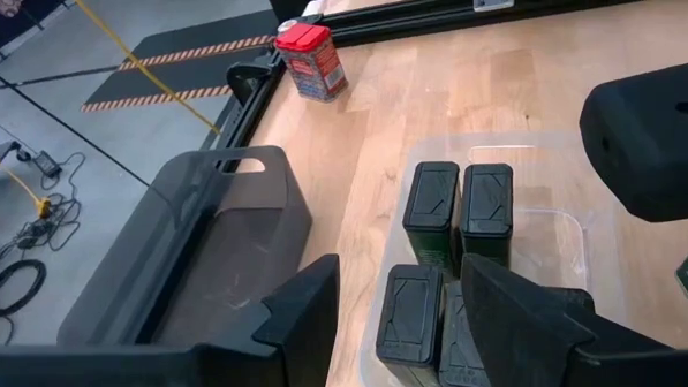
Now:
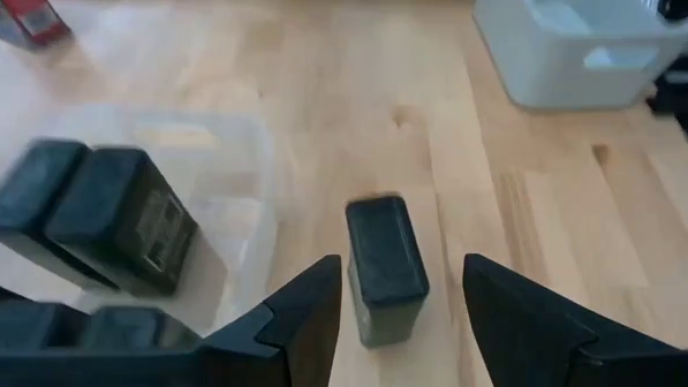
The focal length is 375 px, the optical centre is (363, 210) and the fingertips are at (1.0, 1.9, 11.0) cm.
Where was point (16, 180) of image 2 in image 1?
[420, 192]
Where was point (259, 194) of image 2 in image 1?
[555, 205]
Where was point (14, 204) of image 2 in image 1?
[429, 210]
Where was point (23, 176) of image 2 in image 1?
[425, 189]
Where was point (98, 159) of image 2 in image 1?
[478, 173]
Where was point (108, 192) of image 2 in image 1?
[500, 199]
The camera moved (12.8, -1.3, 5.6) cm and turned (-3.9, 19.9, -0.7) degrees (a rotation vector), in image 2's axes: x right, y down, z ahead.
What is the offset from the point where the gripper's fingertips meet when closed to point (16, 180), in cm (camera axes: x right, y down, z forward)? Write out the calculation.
Match in image 1: (420, 192)
Lens distortion: small
With the camera's turn undone = (420, 192) rotated by (3.9, -19.9, 0.7) degrees = (289, 166)
Shift in x = 289 - 16 = 273 px
Pixels from centre = 289 - 363 = -74 px
Depth = (focal length * move right - pixels from centre * move ahead) / shift = (375 * 12.8 - (-74) * 5.6) / 273 = (4800 - (-414.4)) / 273 = 5214.4 / 273 = 19.1 cm
Right of the camera: about -17.9 cm
Down from the camera: about -1.6 cm
From the fingertips = (right, down, depth) - fingertips = (-17.9, -1.6, 19.1) - (1.0, 1.9, 11.0) = (-18.9, -3.5, 8.1) cm
Would closing now pinch that exact spot? no
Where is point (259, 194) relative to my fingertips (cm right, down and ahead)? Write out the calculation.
Match in image 1: (555, 205)
Lens distortion: small
With the camera's turn undone = (555, 205) rotated by (3.9, -19.9, 0.7) degrees = (411, 182)
Shift in x = 411 - 259 = 152 px
Pixels from centre = 411 - 363 = 48 px
Depth = (focal length * move right - pixels from centre * move ahead) / shift = (375 * 12.8 - 48 * 5.6) / 152 = (4800 - 268.8) / 152 = 4531.2 / 152 = 29.8 cm
Right of the camera = (x - centre x) * depth / focal length = (259 - 363) * 29.8 / 375 = -8.3 cm
Down from the camera = (y - centre y) * depth / focal length = (194 - 210) * 29.8 / 375 = -1.3 cm
From the fingertips = (right, down, depth) - fingertips = (-8.3, -1.3, 29.8) - (1.0, 1.9, 11.0) = (-9.3, -3.2, 18.8) cm
Would closing now pinch that exact spot? no
